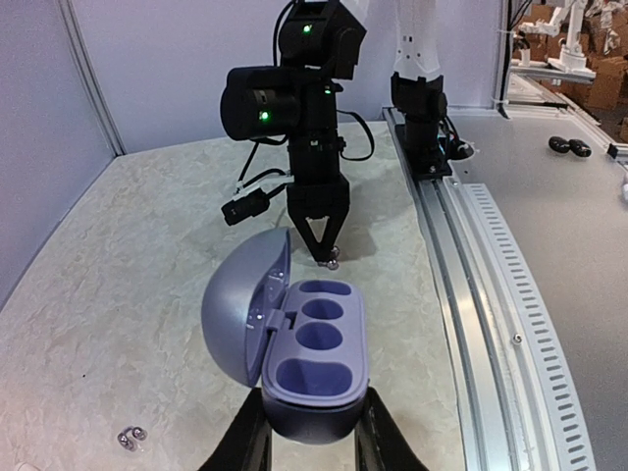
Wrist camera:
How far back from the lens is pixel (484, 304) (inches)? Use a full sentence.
The distance between the lens and pixel (484, 304) is 13.0 in.
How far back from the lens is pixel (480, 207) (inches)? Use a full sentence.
The distance between the lens and pixel (480, 207) is 17.6 in.
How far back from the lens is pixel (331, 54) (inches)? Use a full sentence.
The distance between the lens and pixel (331, 54) is 11.5 in.
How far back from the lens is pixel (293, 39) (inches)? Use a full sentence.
The distance between the lens and pixel (293, 39) is 11.8 in.
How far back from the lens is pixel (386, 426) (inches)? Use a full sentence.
The distance between the lens and pixel (386, 426) is 2.9 in.
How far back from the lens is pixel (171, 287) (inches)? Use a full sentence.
The distance between the lens and pixel (171, 287) is 16.2 in.
